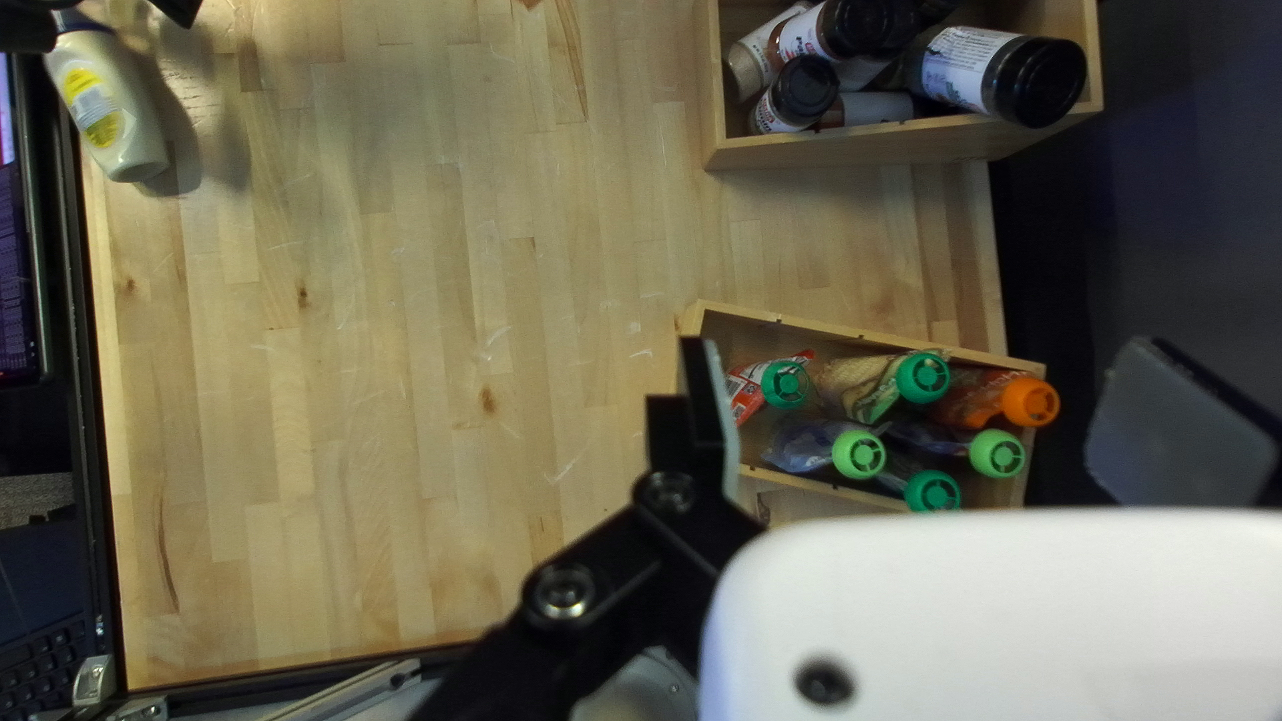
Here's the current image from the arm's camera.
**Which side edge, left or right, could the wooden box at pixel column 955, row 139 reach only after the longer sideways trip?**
Left

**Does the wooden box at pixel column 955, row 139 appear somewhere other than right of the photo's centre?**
No

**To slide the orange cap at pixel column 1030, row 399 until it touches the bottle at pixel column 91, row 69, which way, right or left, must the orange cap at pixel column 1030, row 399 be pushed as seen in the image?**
Left

